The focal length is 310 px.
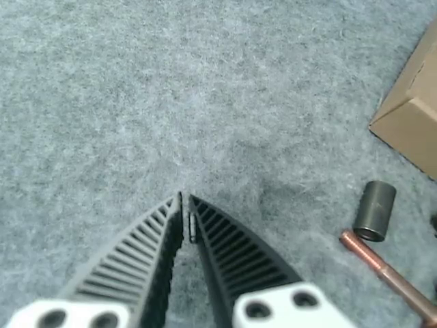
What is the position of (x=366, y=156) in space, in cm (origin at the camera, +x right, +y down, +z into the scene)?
(9.2, -0.6, 19.0)

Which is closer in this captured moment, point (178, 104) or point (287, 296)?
point (287, 296)

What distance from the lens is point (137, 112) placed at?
17.3 centimetres

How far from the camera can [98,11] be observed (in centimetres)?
18.9

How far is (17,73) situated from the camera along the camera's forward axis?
0.554ft

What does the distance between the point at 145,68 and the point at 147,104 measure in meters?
0.024

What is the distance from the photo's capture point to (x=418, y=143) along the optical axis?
184mm

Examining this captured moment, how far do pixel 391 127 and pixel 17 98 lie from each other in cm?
21.4

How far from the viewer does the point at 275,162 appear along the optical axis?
0.582 ft

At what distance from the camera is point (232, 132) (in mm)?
176

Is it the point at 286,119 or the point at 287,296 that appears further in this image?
the point at 286,119

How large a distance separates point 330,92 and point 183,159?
0.107 meters

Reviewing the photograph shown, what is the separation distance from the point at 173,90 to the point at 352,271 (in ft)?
0.461

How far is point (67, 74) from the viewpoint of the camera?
17.4cm

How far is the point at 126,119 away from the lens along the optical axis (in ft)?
0.558

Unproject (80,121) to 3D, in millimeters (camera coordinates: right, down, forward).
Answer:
(-73, -24, 166)

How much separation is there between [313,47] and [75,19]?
153mm

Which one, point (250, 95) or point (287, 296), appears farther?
point (250, 95)

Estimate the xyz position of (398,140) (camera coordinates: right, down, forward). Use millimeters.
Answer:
(112, -16, 191)

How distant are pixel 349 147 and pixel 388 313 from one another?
3.66 inches

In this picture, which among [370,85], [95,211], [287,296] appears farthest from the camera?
[370,85]

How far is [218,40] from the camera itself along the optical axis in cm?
19.8

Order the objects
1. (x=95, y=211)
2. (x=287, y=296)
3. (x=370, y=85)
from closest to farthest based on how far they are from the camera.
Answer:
(x=287, y=296)
(x=95, y=211)
(x=370, y=85)
